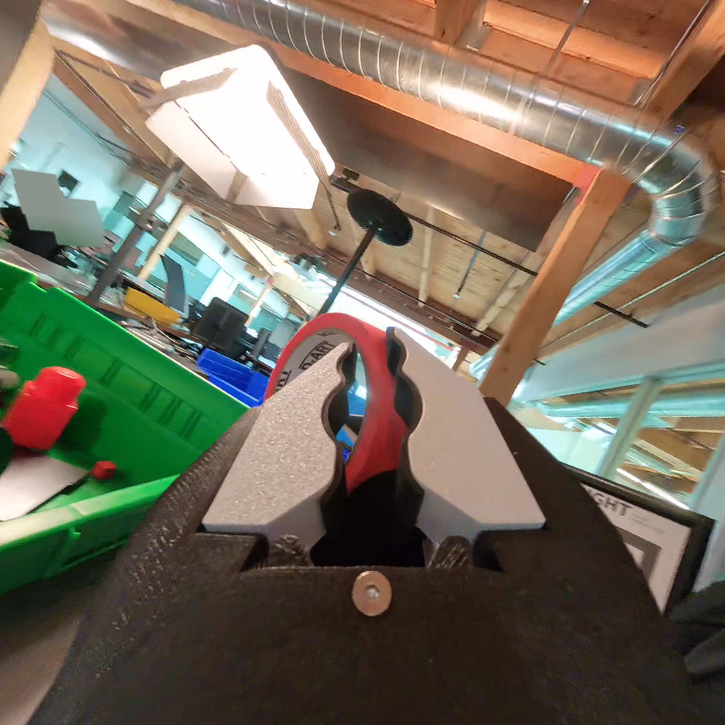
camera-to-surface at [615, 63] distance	1900 mm
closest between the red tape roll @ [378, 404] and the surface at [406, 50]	the red tape roll @ [378, 404]
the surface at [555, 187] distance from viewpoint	2257 mm
